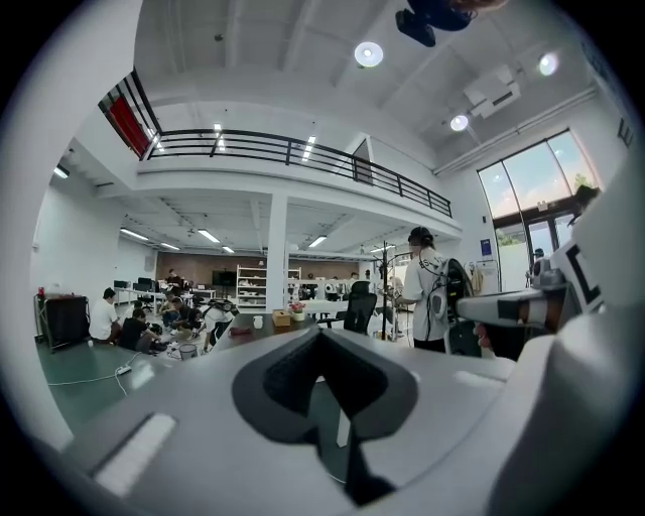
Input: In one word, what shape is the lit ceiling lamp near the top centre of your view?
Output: Round
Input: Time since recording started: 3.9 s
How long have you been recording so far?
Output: I have been recording for 3.9 seconds.
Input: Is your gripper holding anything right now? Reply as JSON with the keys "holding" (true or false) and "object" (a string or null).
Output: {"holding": false, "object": null}
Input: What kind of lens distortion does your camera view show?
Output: Strong fisheye distortion, dark corners
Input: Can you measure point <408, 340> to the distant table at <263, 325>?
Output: 266 centimeters
